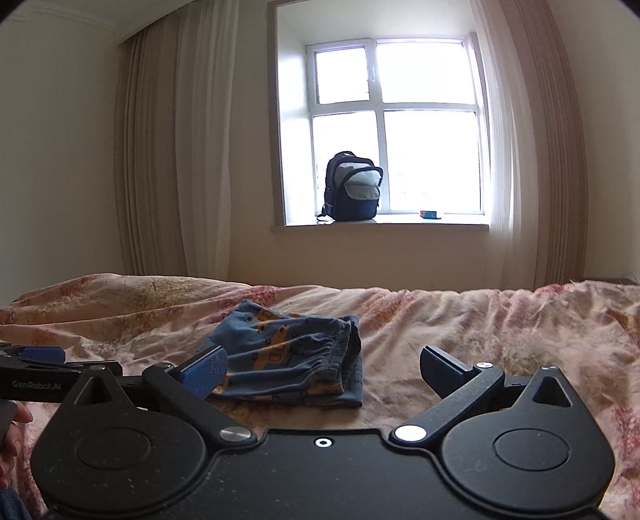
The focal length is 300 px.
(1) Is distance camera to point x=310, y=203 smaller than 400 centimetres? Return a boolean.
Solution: True
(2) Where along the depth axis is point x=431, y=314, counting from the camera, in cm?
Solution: Depth: 48.8 centimetres.
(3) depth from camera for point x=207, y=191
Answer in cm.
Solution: 171.5 centimetres or so.
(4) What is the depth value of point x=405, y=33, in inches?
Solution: 73.4 inches from the camera.
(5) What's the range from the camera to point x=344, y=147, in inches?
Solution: It's 89.9 inches away.
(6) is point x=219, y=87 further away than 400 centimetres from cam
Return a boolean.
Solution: False
